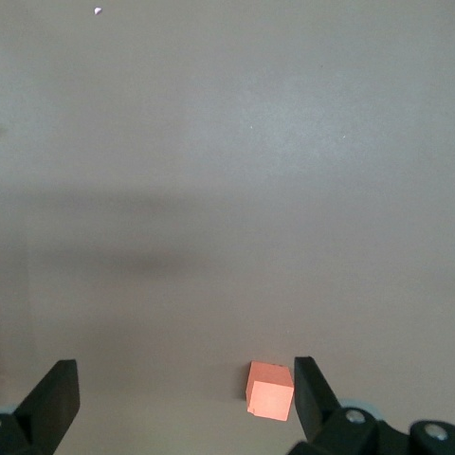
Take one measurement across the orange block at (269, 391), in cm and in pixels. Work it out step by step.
Actual size ≈ 7.9 cm
Endpoints: (265, 417), (274, 365)
Size in pixels = sqrt((274 - 265)^2 + (417 - 365)^2) = 53 px
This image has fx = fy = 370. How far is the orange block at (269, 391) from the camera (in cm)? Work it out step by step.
Distance from the camera = focal length * actual size / size in pixels = 370 * 7.9 / 53 = 55.2 cm
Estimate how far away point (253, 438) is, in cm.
63.5
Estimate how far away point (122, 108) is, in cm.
53.6
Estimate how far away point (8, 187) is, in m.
0.56
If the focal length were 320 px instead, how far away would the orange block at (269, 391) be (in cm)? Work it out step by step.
Distance from the camera = focal length * actual size / size in pixels = 320 * 7.9 / 53 = 47.7 cm
